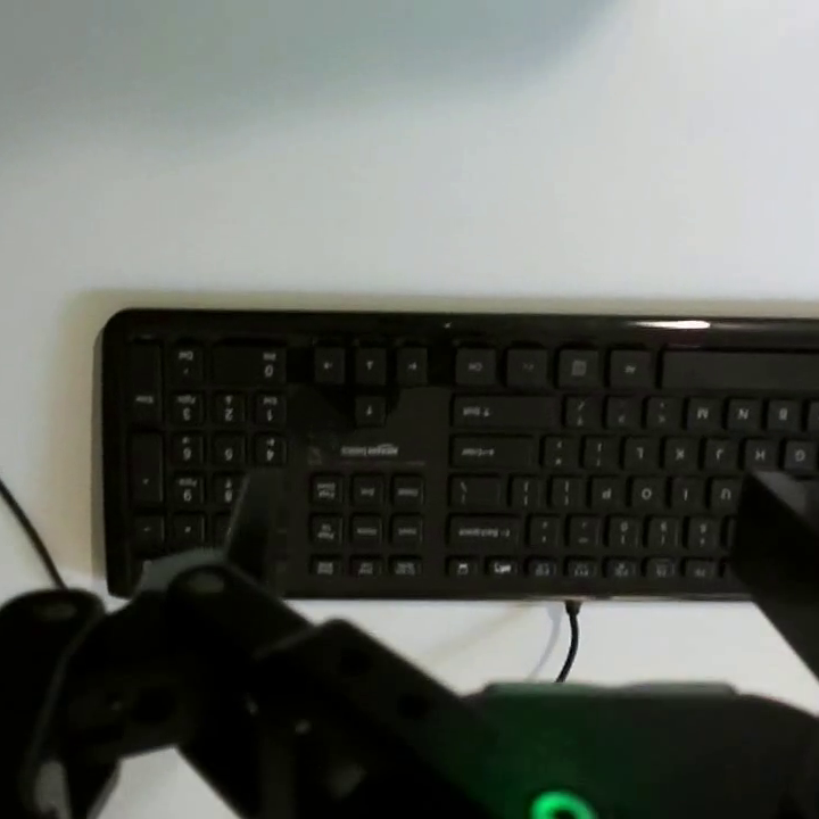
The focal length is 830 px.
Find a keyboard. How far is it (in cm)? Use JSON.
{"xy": [515, 453], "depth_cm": 38.6}
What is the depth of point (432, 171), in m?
0.378
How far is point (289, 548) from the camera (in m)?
0.395
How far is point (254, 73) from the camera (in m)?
0.368
